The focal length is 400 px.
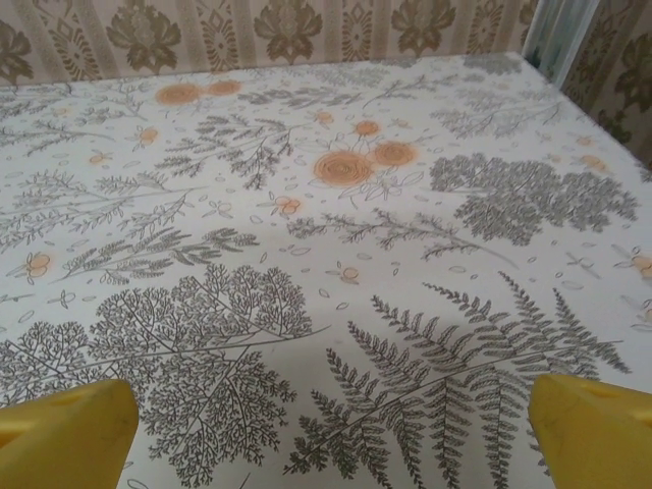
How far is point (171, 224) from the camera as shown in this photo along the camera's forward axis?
9.58 inches

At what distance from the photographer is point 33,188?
26.7cm

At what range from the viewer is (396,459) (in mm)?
155

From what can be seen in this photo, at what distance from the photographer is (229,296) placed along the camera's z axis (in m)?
0.207

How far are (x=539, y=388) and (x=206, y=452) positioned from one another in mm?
127

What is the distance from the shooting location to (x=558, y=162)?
0.938ft

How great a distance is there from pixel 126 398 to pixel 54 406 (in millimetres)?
16

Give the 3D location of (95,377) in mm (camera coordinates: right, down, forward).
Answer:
(-105, 60, 177)

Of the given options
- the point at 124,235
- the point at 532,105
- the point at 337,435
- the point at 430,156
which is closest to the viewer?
the point at 337,435

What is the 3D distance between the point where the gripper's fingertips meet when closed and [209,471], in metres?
0.092

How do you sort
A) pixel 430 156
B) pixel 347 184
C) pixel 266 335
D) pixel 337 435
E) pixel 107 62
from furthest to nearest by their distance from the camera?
pixel 107 62, pixel 430 156, pixel 347 184, pixel 266 335, pixel 337 435

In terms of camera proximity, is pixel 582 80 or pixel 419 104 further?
pixel 582 80

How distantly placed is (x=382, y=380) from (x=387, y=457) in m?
0.032

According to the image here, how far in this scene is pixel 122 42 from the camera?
0.383 m

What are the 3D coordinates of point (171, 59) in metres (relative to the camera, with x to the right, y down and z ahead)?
(-0.160, -0.188, 0.401)

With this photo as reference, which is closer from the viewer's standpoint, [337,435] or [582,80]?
[337,435]

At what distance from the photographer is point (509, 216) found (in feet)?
0.812

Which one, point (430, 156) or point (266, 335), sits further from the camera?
point (430, 156)

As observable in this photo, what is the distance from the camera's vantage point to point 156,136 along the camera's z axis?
1.016 ft

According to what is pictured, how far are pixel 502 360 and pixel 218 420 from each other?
129mm

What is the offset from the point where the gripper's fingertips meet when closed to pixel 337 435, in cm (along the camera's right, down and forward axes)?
(0.2, 4.2, 6.8)

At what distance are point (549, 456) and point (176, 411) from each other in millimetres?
141

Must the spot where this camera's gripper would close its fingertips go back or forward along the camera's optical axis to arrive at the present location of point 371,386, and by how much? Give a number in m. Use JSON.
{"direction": "forward", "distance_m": 0.081}

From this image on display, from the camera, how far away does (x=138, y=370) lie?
0.180m

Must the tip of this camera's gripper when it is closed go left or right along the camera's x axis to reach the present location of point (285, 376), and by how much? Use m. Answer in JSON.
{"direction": "left", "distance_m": 0.021}

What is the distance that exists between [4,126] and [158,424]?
0.300 metres

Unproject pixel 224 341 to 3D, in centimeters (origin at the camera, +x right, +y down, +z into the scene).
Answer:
(-5.0, 4.7, 19.0)
